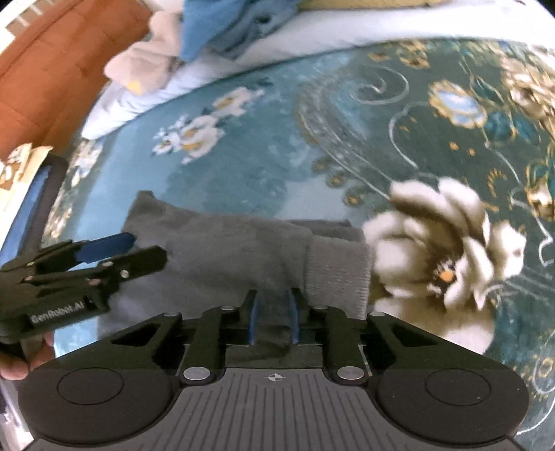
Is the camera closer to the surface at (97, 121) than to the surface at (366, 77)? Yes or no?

No

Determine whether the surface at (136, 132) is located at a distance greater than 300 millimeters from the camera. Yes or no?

Yes

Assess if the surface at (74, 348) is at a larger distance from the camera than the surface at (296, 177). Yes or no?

Yes

